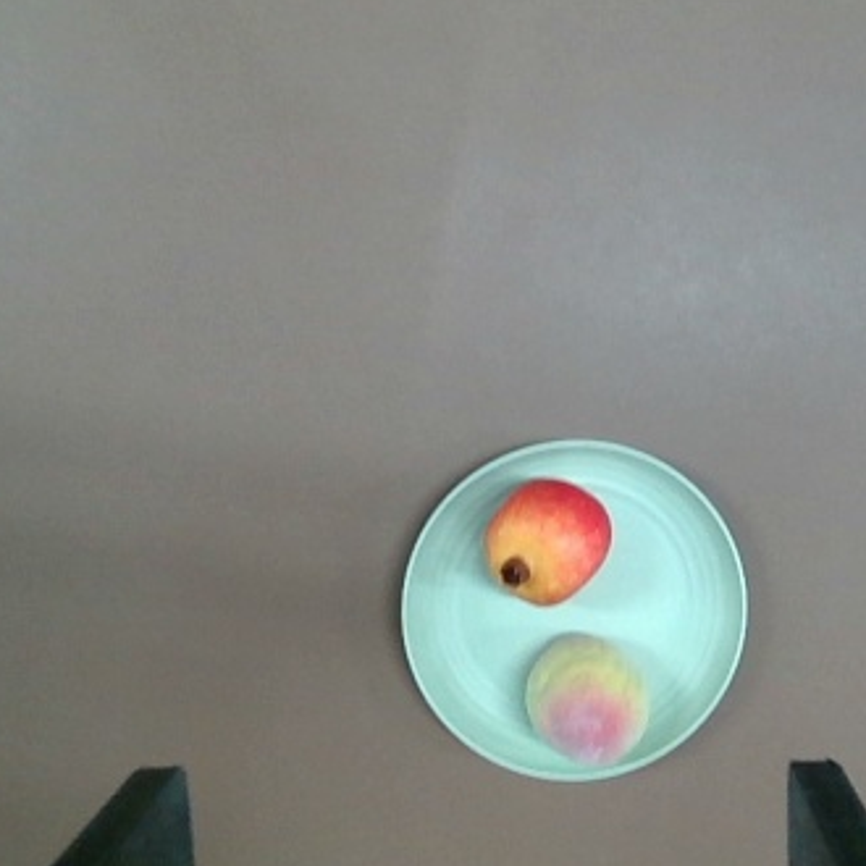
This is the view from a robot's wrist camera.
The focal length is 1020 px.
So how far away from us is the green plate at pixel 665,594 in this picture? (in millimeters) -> 683 millimeters.
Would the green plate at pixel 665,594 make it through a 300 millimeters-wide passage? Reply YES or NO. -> YES.
